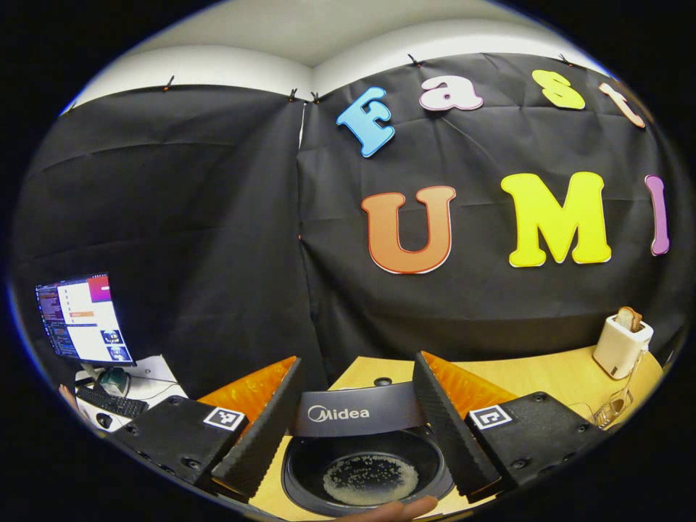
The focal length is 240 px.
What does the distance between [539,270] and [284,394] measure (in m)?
0.612

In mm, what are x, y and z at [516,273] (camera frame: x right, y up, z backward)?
(422, -36, -466)

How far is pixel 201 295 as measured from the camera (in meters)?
0.658

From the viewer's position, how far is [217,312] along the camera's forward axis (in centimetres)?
68.2

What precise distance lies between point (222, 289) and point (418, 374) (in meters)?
0.742

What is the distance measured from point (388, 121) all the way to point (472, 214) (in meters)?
0.449

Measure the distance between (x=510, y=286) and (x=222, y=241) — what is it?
2.875ft

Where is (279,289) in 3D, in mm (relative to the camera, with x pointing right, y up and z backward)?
(-240, -112, -773)

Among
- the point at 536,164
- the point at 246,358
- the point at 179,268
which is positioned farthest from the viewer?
the point at 246,358

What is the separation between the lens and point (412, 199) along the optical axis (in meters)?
0.612

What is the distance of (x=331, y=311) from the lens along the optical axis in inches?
30.41

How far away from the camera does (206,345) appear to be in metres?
0.651

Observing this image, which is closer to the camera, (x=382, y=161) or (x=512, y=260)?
(x=512, y=260)

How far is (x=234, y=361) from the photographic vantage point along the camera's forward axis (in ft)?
2.279

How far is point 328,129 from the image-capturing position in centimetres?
77.5

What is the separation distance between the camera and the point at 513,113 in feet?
1.256

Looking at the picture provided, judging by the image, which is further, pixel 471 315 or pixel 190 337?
pixel 190 337
